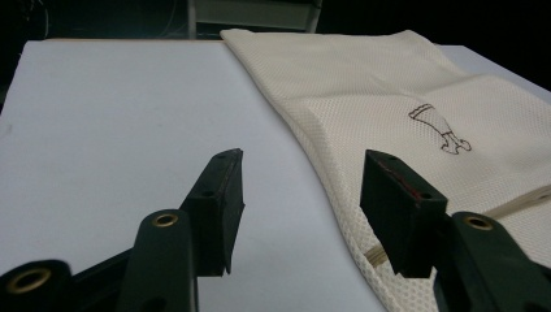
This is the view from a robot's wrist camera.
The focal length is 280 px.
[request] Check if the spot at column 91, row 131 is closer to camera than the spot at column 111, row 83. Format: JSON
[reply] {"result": true}
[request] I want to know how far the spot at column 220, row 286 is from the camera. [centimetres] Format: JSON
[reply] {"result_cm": 16.8}
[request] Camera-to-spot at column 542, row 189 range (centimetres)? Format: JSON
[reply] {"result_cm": 26.9}
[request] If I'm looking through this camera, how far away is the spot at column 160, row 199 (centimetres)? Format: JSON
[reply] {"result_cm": 20.3}
